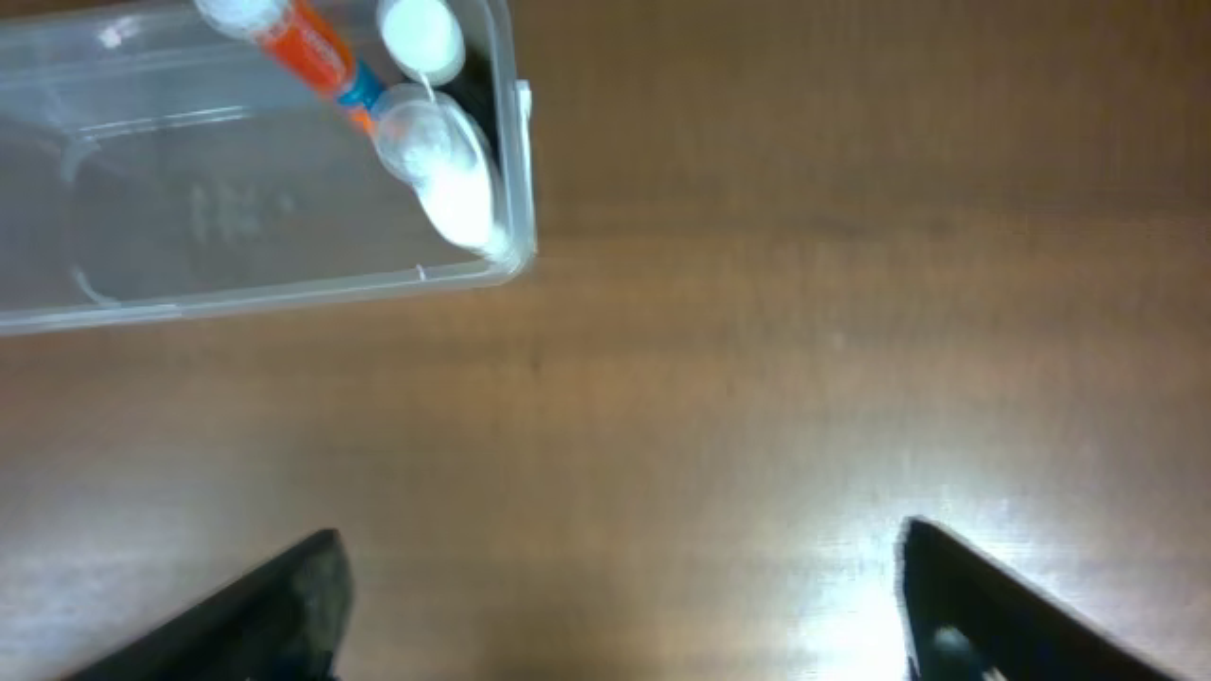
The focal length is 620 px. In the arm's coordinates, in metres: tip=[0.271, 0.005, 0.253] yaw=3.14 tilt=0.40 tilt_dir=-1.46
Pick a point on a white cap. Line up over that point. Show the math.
White cap: pixel (419, 31)
Going straight down, the gripper lands at: (624, 386)
Error right in the picture ≈ -0.080 m
Error up in the picture ≈ 0.154 m
Picture right, in the arm's axes = (cos(yaw), sin(yaw)) = (cos(3.14), sin(3.14)) = (-1.000, 0.002)
Picture up, in the arm's axes = (-sin(yaw), cos(yaw)) = (-0.002, -1.000)
Move = error right × picture right + error up × picture up = -0.080 × (-1.000, 0.002) + 0.154 × (-0.002, -1.000) = (0.080, -0.154) m
Goal = tip + move = (0.271, 0.005) + (0.080, -0.154) = (0.351, -0.149) m
Length of the move = √(0.080² + (-0.154)²) = 0.174 m
Lined up before the move (within 0.02 m)? 0.174 ≥ 0.02, so no
